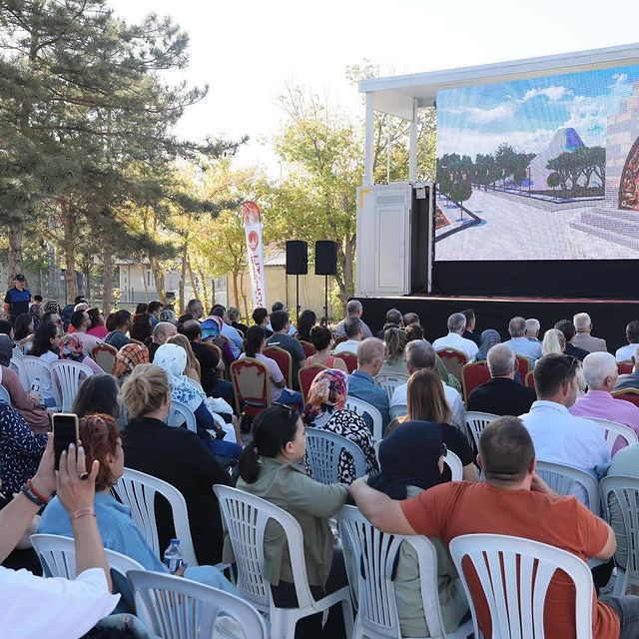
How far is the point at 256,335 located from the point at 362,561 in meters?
3.89

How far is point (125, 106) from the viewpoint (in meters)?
17.0

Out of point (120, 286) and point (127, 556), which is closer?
point (127, 556)

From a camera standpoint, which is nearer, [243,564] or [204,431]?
[243,564]

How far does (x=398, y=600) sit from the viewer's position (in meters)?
2.57

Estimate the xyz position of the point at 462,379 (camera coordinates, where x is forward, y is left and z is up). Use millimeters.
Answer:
(6602, -1237, -522)

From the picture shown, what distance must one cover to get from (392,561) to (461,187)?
13.0 meters

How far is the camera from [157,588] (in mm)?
1900

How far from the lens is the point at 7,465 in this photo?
3607 millimetres

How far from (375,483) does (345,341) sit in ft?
14.9

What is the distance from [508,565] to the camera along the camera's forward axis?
216 centimetres

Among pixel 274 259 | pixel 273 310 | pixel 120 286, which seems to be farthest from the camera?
pixel 120 286

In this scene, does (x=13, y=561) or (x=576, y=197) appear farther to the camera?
(x=576, y=197)

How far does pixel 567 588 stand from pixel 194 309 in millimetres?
7845

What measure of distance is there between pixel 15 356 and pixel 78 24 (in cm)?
1102

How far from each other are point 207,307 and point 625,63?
21.4 metres

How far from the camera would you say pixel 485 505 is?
7.61ft

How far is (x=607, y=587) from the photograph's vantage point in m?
3.71

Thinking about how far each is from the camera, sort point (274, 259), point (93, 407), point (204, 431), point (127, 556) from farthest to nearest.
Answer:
point (274, 259), point (204, 431), point (93, 407), point (127, 556)

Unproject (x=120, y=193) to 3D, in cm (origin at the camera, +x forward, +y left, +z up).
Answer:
(1739, 453, 287)

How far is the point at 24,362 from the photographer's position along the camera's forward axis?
625cm

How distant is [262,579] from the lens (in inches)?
113

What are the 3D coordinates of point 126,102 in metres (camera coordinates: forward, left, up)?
(16.97, 4.29, 4.82)
